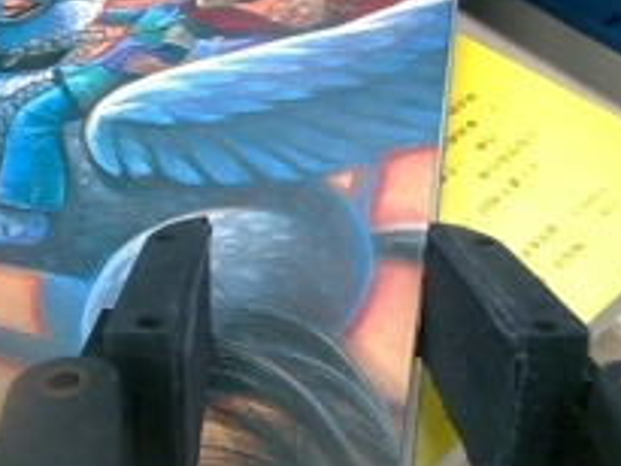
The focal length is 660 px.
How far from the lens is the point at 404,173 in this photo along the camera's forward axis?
102mm

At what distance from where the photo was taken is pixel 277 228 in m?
0.101

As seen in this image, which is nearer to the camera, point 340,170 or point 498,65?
point 340,170

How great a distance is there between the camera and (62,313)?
101 mm

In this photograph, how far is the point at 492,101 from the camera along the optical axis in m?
0.150

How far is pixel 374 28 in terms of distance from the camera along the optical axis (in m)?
0.133

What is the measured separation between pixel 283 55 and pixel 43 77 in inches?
2.45

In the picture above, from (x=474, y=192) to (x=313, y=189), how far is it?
4.6 centimetres

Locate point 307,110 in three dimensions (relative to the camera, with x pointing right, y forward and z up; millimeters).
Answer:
(-1, 121, 22)

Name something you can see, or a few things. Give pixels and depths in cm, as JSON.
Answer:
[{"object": "winged-creature cover art", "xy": [119, 177], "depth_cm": 12.3}]

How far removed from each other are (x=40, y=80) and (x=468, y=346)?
0.124m

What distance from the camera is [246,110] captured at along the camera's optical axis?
0.126m

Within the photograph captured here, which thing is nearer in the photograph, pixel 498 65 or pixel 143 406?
pixel 143 406

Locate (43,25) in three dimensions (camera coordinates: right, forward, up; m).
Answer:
(-0.069, 0.166, 0.054)

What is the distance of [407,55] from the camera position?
0.123 m

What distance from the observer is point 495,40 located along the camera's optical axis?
237 millimetres

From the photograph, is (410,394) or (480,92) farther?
(480,92)
